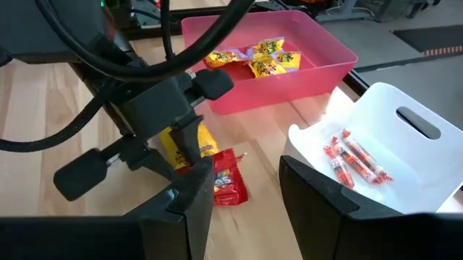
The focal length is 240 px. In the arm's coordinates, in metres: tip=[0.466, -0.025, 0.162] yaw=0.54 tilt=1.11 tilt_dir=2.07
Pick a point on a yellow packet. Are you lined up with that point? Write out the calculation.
Yellow packet: pixel (206, 140)
Where the gripper would land if lowered vertically: below the picture
Offset right in the picture ~ -0.031 m
Offset up in the picture ~ 0.136 m
Picture right, in the arm's axes = (cos(yaw), sin(yaw)) = (cos(0.54), sin(0.54)) = (0.858, 0.514)
Picture up, in the arm's axes = (-sin(yaw), cos(yaw)) = (-0.514, 0.858)
Move = offset right * picture right + offset up * picture up = -0.031 * (0.858, 0.514) + 0.136 * (-0.514, 0.858) = (-0.097, 0.101) m
Target = tip + move = (0.466, -0.025) + (-0.097, 0.101) = (0.369, 0.076) m
Distance to move = sqrt((-0.097)**2 + 0.101**2) = 0.140 m
Lined up (within 0.02 m)? 0.140 >= 0.02, so no
